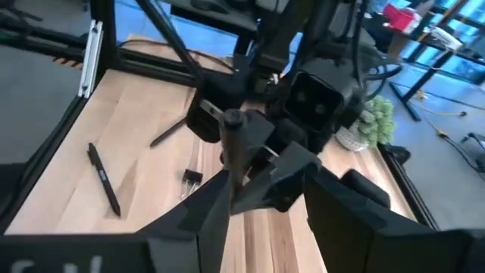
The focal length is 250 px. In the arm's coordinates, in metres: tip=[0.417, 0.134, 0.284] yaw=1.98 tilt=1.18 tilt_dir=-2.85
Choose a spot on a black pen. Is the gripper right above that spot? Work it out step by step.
Black pen: pixel (93, 155)
Going straight down, the gripper lands: below the image
Offset right in the image ~ -0.198 m
Offset up in the image ~ 0.198 m
Image right, in the arm's axes = (cos(yaw), sin(yaw)) = (cos(1.98), sin(1.98)) = (-0.398, 0.917)
Image up, in the arm's axes = (-sin(yaw), cos(yaw)) = (-0.917, -0.398)
Move = offset right * image right + offset up * image up = -0.198 * (-0.398, 0.917) + 0.198 * (-0.917, -0.398) = (-0.103, -0.260) m
Goal = tip + move = (0.417, 0.134) + (-0.103, -0.260) = (0.314, -0.126) m
Distance to move = sqrt((-0.103)**2 + (-0.260)**2) = 0.280 m
Lined up (within 0.02 m)? 0.280 >= 0.02, so no
